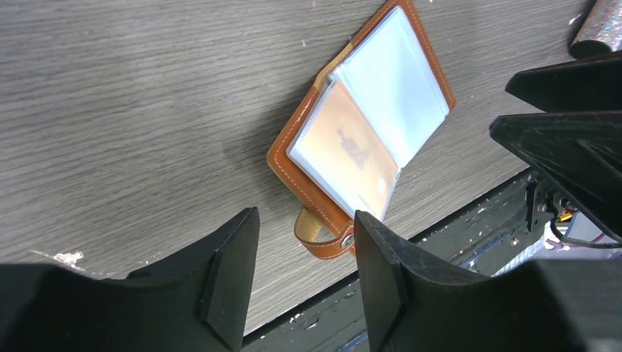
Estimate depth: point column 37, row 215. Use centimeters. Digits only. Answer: 14.0
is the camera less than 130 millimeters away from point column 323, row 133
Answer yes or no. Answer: No.
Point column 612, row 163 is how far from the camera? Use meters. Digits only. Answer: 0.142
